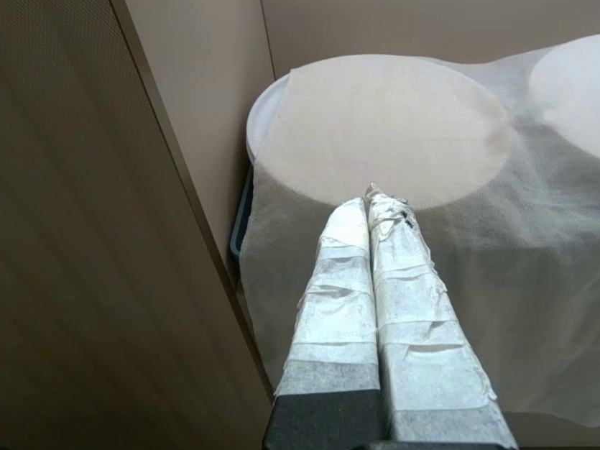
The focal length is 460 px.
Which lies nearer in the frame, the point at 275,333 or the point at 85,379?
the point at 275,333

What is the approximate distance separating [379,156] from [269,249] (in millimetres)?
123

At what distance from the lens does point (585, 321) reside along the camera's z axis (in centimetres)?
38.6

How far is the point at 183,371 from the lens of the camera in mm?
483

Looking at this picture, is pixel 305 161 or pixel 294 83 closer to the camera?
pixel 305 161

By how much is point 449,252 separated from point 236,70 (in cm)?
25.3

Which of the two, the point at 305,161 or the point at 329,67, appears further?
the point at 329,67

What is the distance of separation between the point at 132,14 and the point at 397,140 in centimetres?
24.4

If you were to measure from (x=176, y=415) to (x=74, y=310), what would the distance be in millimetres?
221

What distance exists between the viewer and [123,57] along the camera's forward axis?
0.244m

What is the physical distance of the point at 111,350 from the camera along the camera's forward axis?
0.460 meters

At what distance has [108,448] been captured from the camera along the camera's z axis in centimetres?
66.5

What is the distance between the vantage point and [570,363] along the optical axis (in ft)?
1.394

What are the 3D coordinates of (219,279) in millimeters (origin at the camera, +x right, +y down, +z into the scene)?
(-63, 43, 368)

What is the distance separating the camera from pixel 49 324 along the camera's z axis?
435 mm

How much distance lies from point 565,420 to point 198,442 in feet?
1.552

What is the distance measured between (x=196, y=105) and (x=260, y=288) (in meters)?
0.155

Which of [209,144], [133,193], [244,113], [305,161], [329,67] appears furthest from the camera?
[329,67]

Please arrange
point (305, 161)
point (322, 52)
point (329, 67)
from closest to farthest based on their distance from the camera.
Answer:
point (305, 161)
point (329, 67)
point (322, 52)

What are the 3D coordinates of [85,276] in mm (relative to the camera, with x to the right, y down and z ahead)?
(-170, 41, 378)

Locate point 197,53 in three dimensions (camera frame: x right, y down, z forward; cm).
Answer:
(-7.1, -11.9, 33.2)

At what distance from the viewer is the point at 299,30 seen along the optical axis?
0.586 metres

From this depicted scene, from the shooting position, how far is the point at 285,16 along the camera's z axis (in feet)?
1.893
